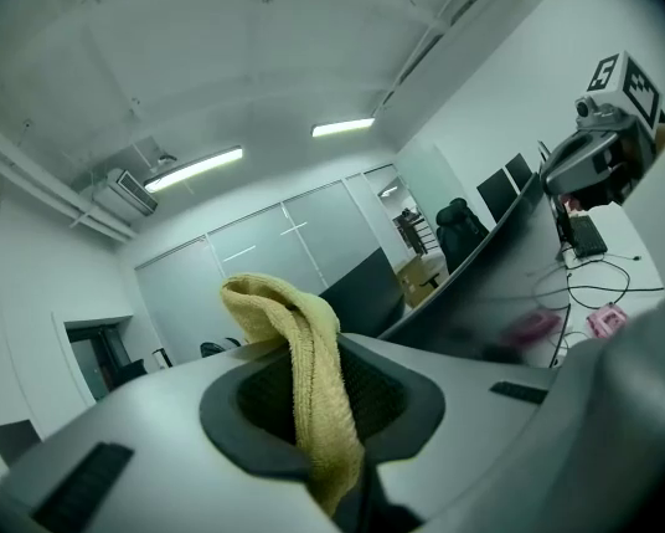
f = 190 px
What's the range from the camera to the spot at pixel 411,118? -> 2.94 m.
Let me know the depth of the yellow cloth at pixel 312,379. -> 0.08 m.
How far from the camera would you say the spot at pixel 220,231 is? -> 2.28 m.
